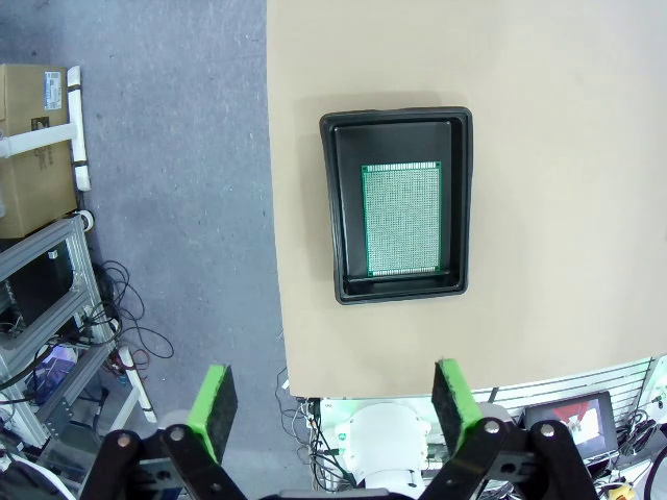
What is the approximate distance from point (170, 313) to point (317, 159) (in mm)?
1332

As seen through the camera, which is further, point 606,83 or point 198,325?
point 198,325

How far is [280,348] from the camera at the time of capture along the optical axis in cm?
150.4

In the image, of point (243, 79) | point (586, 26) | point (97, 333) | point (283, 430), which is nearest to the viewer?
point (586, 26)

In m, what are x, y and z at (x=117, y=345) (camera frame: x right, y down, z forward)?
(-1.029, 0.434, 1.546)

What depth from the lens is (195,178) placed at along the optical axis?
1.231 m

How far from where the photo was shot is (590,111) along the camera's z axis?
328mm

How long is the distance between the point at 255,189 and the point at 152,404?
1309 mm

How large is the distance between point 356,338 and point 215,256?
1022 millimetres

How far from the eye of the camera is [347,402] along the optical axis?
0.647m

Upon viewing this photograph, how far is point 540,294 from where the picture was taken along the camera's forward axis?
1.367 feet

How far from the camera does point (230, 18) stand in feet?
3.322

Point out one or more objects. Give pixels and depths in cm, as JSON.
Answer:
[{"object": "thin green rectangular circuit board", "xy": [401, 219], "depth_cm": 37.9}, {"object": "cardboard box", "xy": [40, 185], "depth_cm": 101.6}]

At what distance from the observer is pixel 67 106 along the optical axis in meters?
1.094

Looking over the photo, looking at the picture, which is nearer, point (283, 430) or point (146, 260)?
point (146, 260)

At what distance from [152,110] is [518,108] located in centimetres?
120.2

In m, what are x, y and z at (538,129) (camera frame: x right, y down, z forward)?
(0.216, -0.131, 0.340)

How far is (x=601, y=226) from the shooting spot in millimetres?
380
